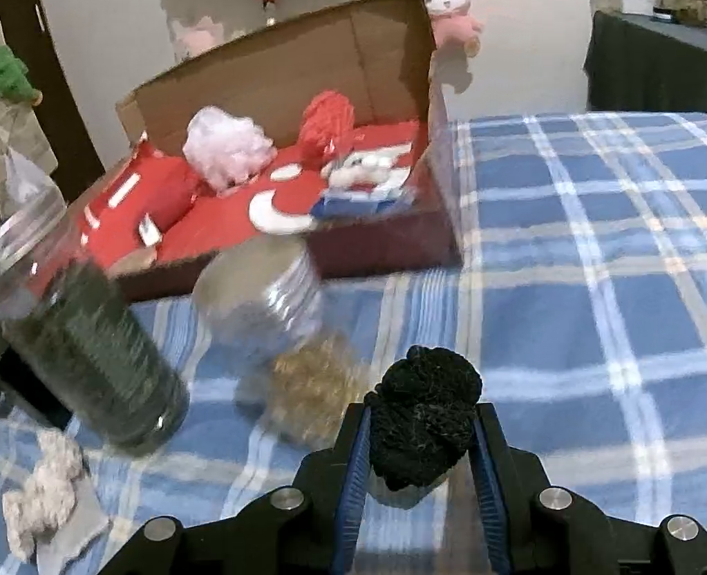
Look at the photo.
[request] closest to cam between the cardboard box near (392, 46) and the black woolly ball near (426, 418)?
[reply] The black woolly ball.
[request] I need to know if point (500, 284) is closer than 0.3 metres to the camera.
[reply] Yes.
[request] How much farther from the camera is point (281, 44) than point (302, 236)?
[reply] About 0.176 metres.
[request] How far is the black woolly ball near (426, 418) to the cardboard box near (392, 46)?
[reply] About 0.383 metres.
